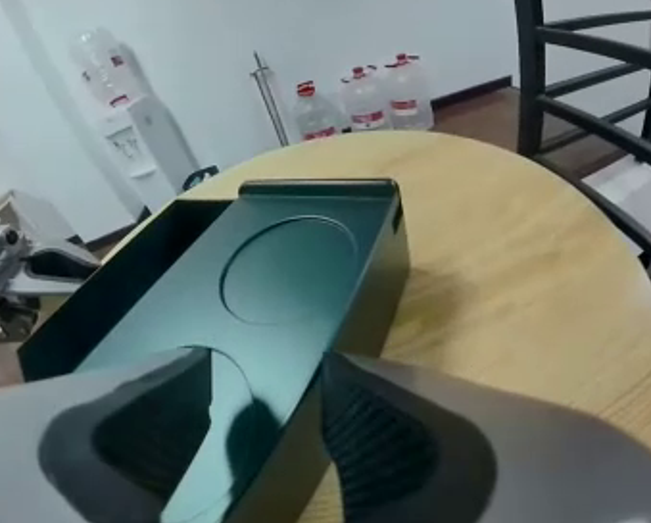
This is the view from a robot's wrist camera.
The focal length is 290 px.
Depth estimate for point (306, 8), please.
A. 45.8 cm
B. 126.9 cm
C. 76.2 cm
B

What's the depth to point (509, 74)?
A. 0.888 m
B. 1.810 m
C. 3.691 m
B

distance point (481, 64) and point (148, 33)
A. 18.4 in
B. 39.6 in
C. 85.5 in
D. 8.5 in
C

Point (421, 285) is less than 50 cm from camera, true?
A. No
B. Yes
B

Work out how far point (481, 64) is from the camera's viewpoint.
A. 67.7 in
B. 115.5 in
A

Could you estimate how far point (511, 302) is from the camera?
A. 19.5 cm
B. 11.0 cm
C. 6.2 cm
A

